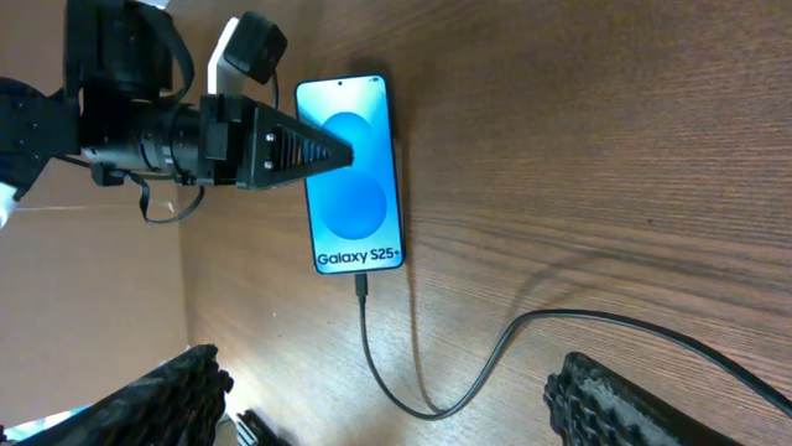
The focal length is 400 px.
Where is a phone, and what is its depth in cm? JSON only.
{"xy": [342, 103], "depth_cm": 32.5}
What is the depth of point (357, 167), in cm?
33.0
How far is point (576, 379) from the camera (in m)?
0.086
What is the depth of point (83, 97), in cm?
28.9
